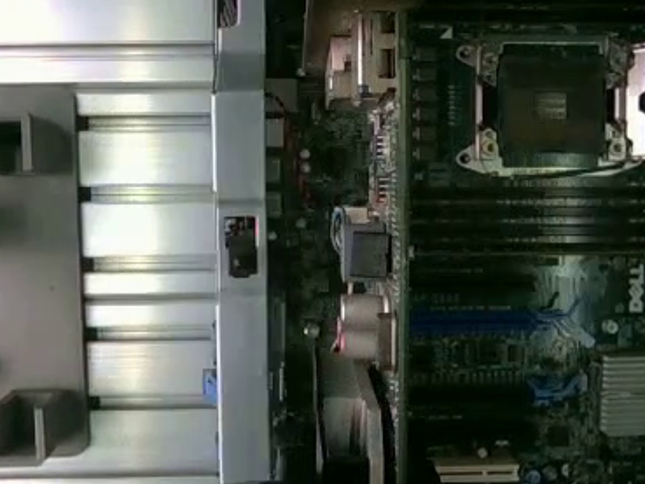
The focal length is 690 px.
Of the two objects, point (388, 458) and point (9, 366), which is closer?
point (388, 458)

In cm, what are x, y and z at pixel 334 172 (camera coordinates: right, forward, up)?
(0.6, 37.1, 3.8)

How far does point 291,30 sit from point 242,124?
0.539 feet

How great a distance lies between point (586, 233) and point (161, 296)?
23.8 cm

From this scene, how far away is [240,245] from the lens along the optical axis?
22.2 cm

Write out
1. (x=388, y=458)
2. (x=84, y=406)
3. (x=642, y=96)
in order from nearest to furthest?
1. (x=388, y=458)
2. (x=642, y=96)
3. (x=84, y=406)

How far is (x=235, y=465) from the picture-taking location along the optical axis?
0.735 ft

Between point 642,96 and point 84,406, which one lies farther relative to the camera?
point 84,406

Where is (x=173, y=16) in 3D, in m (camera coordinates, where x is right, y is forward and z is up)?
(-0.082, 0.380, 0.125)

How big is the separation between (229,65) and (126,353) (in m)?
0.22

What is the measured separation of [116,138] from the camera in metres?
0.38

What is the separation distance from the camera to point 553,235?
0.38 meters

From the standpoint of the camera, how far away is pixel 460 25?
369 mm

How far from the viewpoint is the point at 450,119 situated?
372mm

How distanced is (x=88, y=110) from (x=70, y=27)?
0.155 ft

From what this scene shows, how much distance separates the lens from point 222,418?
0.734 feet

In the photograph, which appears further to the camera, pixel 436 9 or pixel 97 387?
pixel 97 387

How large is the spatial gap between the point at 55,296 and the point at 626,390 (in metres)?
0.32

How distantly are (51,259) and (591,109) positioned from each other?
1.011 ft

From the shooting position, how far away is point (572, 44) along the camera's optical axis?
14.63 inches

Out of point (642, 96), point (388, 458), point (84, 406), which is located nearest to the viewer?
point (388, 458)

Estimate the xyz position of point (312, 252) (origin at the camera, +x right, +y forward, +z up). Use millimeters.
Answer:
(-6, 373, -6)

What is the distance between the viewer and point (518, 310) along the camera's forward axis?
378 mm
